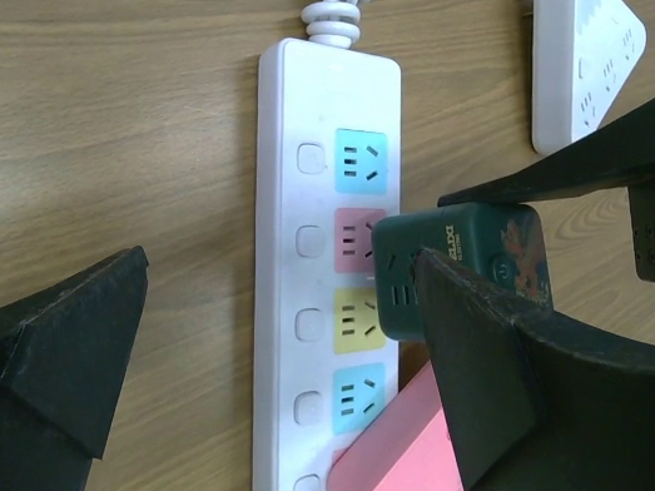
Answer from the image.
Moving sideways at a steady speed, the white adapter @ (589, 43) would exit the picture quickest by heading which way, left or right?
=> right
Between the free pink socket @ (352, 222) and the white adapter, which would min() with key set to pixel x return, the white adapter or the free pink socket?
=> the free pink socket
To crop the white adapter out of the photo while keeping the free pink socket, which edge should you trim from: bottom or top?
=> top
